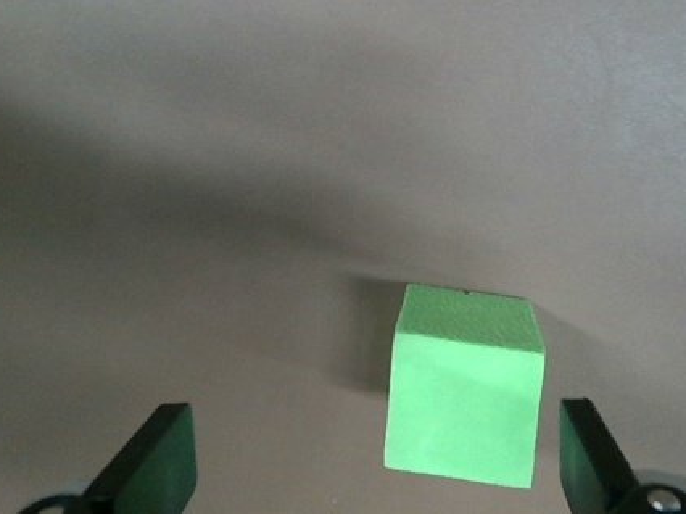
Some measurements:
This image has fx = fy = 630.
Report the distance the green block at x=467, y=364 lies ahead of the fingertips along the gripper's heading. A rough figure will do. 8 cm
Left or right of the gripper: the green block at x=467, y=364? Right
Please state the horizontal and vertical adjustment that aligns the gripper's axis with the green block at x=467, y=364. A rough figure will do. 3 cm right, 2 cm down
